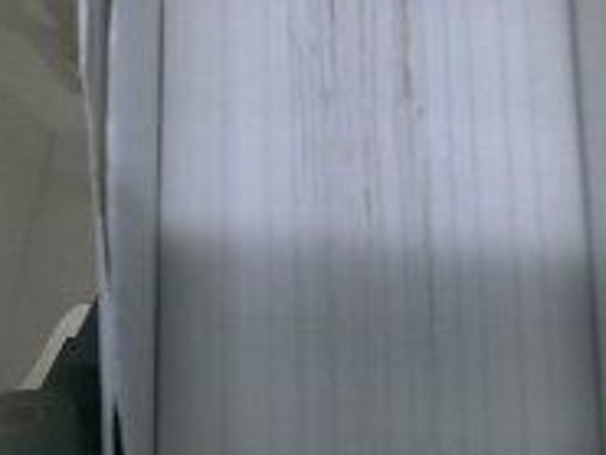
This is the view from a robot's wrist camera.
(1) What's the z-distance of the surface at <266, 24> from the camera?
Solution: 0.072 m
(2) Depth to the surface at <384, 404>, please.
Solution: 0.066 m
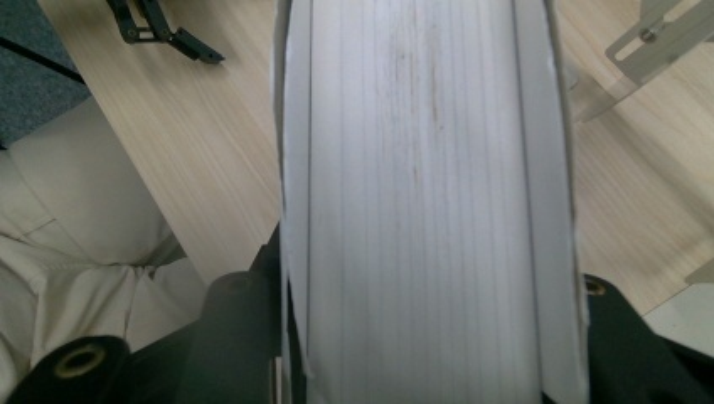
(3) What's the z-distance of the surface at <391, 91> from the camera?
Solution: 0.069 m
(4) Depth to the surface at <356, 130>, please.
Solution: 0.069 m
